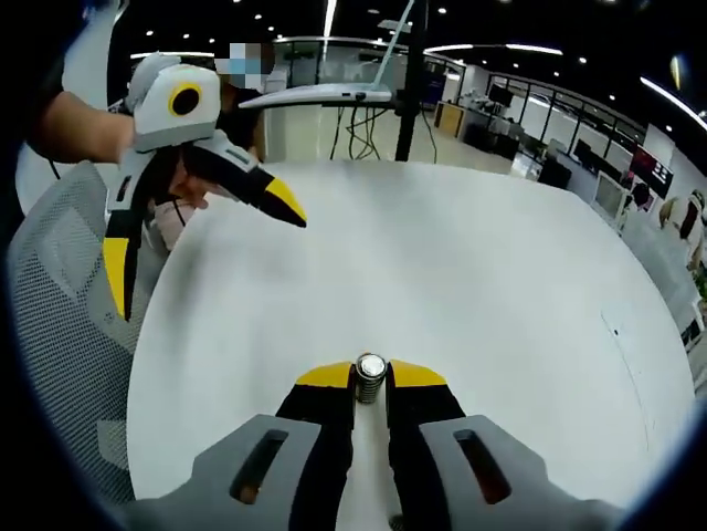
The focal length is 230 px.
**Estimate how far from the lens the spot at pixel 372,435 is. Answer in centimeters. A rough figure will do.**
12 cm

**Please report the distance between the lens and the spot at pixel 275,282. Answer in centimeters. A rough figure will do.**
21 cm

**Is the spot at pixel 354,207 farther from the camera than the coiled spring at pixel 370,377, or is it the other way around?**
the spot at pixel 354,207

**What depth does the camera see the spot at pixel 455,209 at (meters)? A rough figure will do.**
0.35 m

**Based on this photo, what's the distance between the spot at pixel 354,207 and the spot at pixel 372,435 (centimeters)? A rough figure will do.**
27 cm

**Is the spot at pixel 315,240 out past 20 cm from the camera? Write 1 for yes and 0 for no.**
1

